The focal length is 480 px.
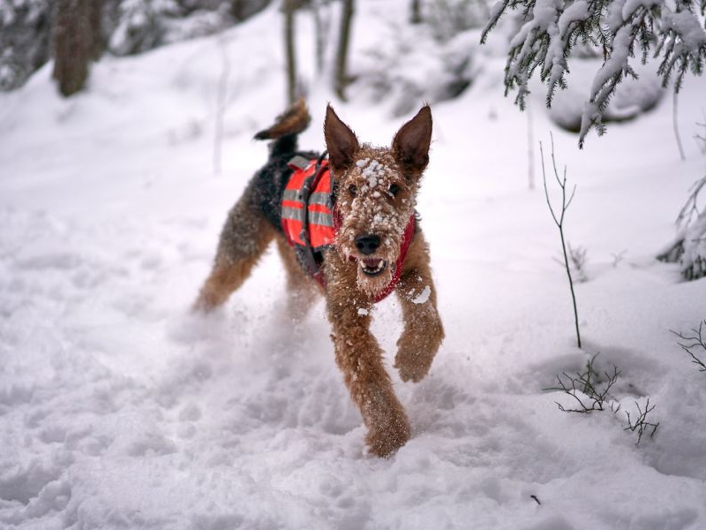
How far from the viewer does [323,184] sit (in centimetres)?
315

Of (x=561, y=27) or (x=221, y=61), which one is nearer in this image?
(x=561, y=27)

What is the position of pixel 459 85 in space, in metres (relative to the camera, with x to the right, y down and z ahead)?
(2.59, -4.36, 11.65)

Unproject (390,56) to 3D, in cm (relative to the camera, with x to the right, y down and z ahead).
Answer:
(114, -635, 1461)

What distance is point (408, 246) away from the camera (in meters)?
2.91

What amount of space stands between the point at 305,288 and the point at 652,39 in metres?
3.10

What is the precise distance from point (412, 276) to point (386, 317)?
0.63m

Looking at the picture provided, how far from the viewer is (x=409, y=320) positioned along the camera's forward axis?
297 cm

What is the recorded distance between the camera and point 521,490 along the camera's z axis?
2117 mm

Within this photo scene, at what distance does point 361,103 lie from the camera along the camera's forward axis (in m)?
12.8

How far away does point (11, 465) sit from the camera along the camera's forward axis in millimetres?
2562

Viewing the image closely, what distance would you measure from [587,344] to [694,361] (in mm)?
578

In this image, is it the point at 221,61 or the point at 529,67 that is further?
the point at 221,61

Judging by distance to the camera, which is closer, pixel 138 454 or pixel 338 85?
pixel 138 454

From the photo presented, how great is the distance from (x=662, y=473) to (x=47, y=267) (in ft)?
18.5

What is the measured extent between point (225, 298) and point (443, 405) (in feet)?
7.74

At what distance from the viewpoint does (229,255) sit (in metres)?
4.25

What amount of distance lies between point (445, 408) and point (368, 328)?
687 millimetres

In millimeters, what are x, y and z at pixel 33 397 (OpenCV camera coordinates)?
(-2069, 860, 3123)

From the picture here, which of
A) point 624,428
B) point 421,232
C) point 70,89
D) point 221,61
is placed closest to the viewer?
point 624,428

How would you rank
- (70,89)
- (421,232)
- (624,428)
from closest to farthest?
(624,428) < (421,232) < (70,89)

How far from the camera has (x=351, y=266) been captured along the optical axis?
9.30 feet

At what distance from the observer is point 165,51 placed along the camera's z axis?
1751cm
